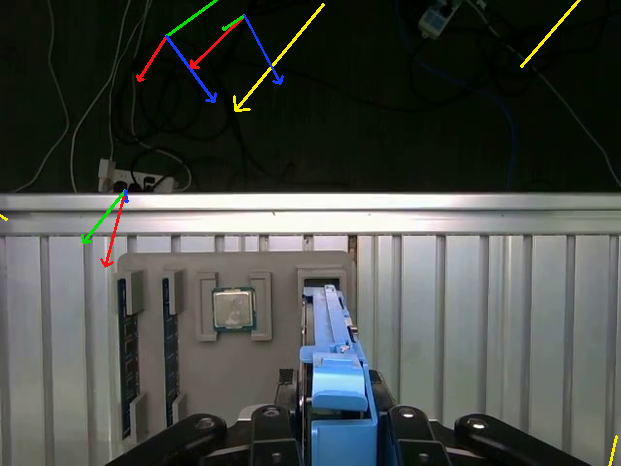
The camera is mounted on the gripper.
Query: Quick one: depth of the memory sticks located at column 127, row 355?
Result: roughly 32.3 cm
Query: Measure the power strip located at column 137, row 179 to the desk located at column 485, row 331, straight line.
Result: roughly 108.9 cm
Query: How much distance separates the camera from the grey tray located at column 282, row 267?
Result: roughly 33.9 cm
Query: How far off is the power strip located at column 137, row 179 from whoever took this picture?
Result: roughly 115.6 cm
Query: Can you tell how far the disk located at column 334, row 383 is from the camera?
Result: roughly 12.3 cm
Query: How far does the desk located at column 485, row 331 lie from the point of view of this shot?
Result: roughly 35.2 cm
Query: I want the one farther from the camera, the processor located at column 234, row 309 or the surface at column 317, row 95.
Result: the surface at column 317, row 95
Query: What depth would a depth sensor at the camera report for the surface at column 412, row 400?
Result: roughly 35.3 cm
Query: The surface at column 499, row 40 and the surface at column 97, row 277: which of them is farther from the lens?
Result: the surface at column 499, row 40
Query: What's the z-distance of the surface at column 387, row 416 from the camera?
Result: roughly 11.5 cm
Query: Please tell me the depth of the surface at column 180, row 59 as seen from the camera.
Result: roughly 116.8 cm
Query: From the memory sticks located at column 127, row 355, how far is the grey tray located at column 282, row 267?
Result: roughly 15.1 cm
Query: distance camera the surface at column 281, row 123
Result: roughly 117.3 cm
